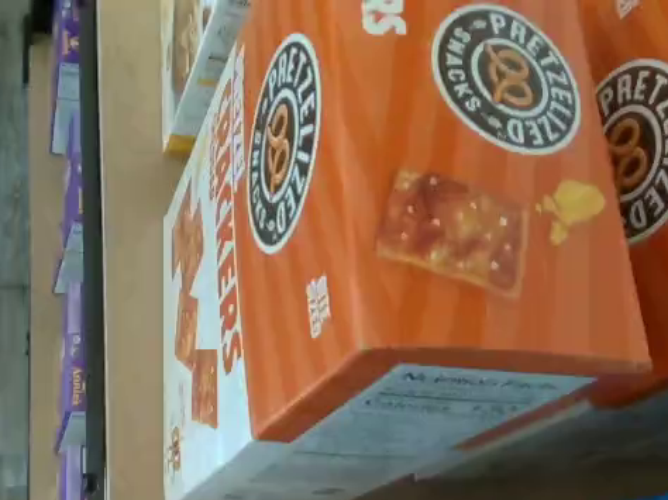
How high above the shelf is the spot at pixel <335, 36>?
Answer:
approx. 20.8 cm
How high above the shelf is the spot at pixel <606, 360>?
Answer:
approx. 20.8 cm
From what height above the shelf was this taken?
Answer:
approx. 36.1 cm
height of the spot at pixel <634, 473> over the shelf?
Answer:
approx. 0.0 cm
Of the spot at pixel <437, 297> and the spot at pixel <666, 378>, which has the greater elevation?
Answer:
the spot at pixel <437, 297>
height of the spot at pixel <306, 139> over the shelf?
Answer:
approx. 19.2 cm
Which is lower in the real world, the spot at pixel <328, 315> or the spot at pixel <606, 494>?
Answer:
the spot at pixel <606, 494>
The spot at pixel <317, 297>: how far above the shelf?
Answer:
approx. 19.0 cm
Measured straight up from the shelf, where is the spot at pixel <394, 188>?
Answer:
approx. 21.1 cm
